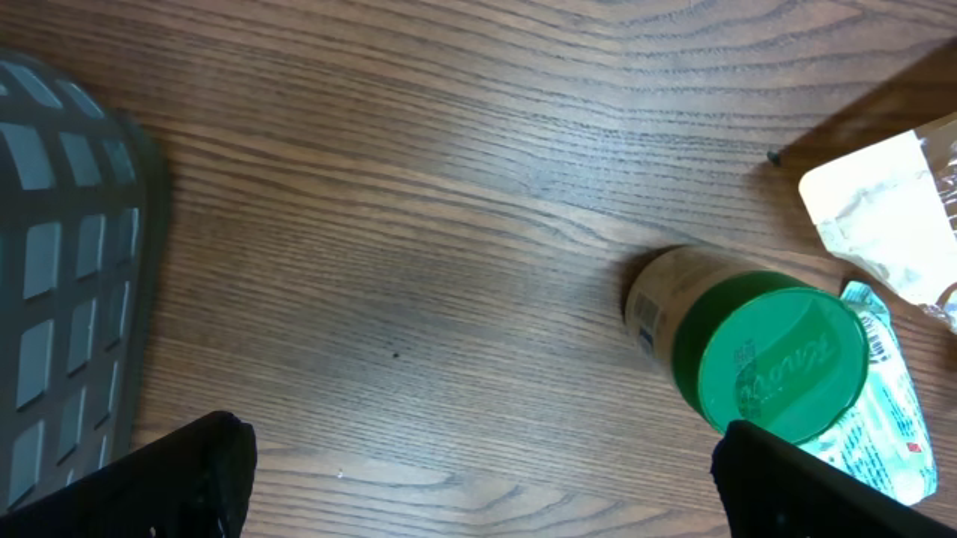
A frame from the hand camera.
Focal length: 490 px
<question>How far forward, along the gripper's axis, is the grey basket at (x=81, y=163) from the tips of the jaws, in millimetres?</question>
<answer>approximately 87 millimetres</answer>
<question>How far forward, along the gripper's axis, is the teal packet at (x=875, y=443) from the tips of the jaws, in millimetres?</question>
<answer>approximately 114 millimetres</answer>
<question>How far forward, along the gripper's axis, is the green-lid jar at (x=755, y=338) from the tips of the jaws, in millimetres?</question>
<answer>approximately 77 millimetres</answer>
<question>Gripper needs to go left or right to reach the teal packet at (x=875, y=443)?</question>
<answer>right</answer>
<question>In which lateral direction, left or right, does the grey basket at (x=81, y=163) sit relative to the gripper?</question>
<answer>left</answer>
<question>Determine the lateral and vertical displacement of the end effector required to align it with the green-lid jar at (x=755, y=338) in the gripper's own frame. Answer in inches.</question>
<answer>4.0 inches to the right and 1.1 inches down</answer>
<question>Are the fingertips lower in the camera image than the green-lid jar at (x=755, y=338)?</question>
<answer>yes</answer>
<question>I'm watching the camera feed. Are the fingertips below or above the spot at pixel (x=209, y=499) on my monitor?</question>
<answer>above</answer>
